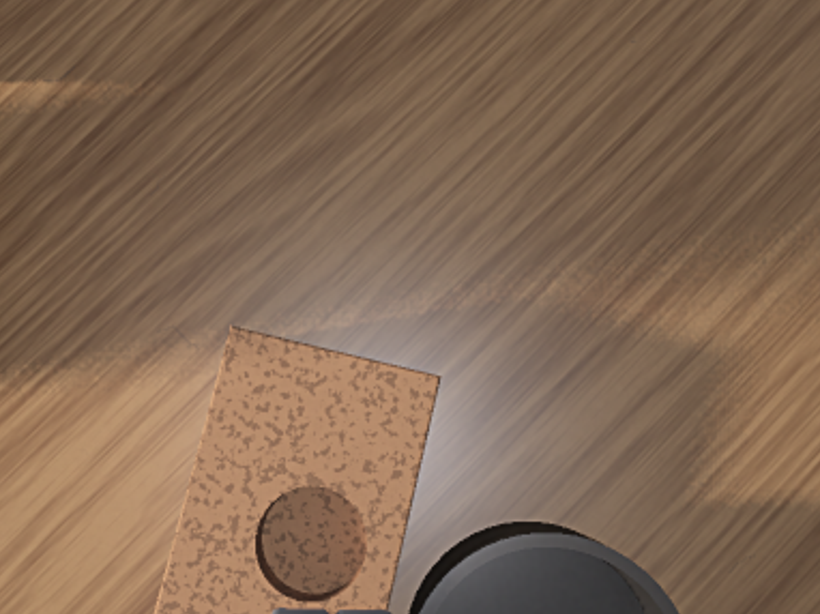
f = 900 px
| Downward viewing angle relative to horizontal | 82 deg |
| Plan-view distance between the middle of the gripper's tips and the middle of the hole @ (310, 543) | 1.1 cm |
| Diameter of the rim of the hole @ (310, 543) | 2.1 cm |
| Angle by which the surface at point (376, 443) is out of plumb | 90 deg |
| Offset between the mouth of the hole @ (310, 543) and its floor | 0.9 cm |
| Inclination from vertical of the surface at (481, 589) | 90 deg |
